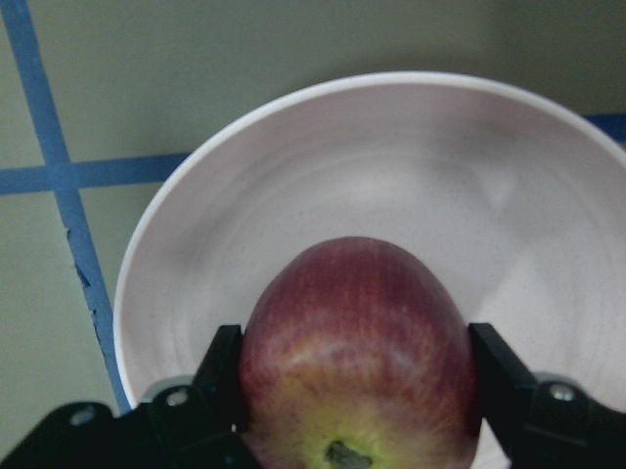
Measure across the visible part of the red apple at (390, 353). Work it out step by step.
Actual size ~ 6.3 cm
Edge pixels: (242, 353), (471, 353)
Size in pixels = 471 - 242 = 229 px
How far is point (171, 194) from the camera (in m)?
0.15
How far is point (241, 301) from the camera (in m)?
0.18
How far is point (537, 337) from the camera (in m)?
0.18
